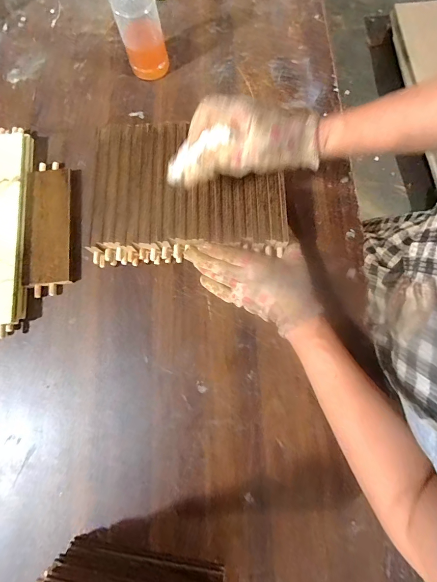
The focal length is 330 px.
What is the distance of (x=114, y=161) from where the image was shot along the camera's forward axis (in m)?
0.431

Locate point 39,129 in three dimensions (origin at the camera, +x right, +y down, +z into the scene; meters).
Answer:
(-0.286, -0.264, 0.509)

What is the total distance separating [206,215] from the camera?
0.421m

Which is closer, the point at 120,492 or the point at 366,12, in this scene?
the point at 120,492

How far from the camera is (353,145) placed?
0.325 metres

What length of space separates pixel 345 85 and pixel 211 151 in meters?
1.413

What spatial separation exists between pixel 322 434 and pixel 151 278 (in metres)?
0.299

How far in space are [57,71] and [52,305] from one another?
40.2 centimetres

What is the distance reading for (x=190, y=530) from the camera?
0.422 metres

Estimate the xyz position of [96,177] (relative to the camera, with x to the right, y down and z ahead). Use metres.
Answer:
(-0.165, -0.157, 0.434)

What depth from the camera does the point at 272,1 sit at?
0.541 m

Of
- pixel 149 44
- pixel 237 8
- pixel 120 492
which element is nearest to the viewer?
pixel 120 492

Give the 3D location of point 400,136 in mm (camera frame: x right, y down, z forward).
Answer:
(181, -157, 312)

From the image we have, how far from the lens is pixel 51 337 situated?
18.14 inches

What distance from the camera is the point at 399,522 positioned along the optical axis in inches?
12.37

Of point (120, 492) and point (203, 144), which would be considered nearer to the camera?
point (203, 144)

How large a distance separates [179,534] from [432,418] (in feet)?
1.084

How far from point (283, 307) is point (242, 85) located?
1.252 feet

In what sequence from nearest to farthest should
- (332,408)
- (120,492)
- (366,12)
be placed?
(332,408) < (120,492) < (366,12)

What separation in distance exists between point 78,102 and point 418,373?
59.9 centimetres

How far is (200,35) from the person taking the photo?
541 millimetres

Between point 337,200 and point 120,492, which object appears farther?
point 337,200

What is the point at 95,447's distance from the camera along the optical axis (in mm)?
435
